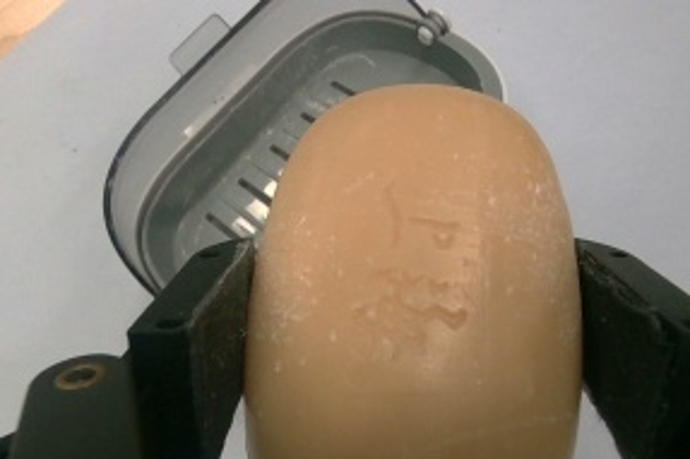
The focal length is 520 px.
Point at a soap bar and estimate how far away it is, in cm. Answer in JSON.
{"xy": [412, 380], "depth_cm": 7.3}
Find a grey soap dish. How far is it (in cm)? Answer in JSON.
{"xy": [313, 51], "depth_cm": 17.9}
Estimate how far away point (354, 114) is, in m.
0.095
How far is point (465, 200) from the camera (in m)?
0.082
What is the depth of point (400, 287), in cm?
7.7
